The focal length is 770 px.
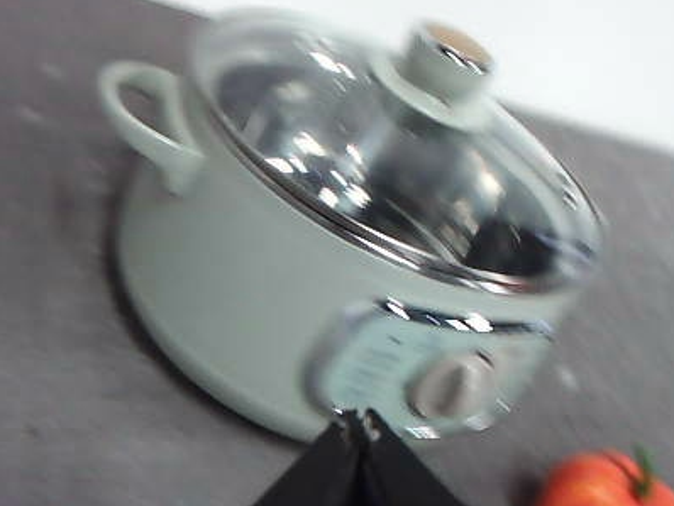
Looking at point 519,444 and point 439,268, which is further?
point 519,444

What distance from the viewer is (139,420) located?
375 millimetres

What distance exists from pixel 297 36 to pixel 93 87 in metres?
0.204

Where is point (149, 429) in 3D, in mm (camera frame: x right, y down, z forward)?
(-91, 86, 374)

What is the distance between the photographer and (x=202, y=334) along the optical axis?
370mm

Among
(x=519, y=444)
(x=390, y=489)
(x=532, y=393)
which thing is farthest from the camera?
(x=532, y=393)

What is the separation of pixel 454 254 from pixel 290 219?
0.199 m

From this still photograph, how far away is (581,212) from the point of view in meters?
0.441

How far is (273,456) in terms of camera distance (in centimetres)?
39.1

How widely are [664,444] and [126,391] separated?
37.1 centimetres

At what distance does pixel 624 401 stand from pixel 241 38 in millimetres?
368

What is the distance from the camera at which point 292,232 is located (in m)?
0.325

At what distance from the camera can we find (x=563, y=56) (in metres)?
1.002

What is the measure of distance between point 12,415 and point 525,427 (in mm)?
302

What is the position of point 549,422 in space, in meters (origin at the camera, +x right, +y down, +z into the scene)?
(0.140, 0.112, 0.499)

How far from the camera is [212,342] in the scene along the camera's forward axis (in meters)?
0.367

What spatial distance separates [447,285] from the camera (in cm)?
32.2

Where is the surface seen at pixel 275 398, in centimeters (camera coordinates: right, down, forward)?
(-3.0, 7.0, 36.7)

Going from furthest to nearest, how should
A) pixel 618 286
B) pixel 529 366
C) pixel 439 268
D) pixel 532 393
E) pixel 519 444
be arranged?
1. pixel 618 286
2. pixel 532 393
3. pixel 519 444
4. pixel 529 366
5. pixel 439 268

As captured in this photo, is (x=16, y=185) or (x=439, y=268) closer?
(x=439, y=268)

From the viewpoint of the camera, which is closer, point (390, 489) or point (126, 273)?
point (390, 489)

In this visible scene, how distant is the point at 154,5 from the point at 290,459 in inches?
20.90

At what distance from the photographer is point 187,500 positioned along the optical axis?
35.1 centimetres
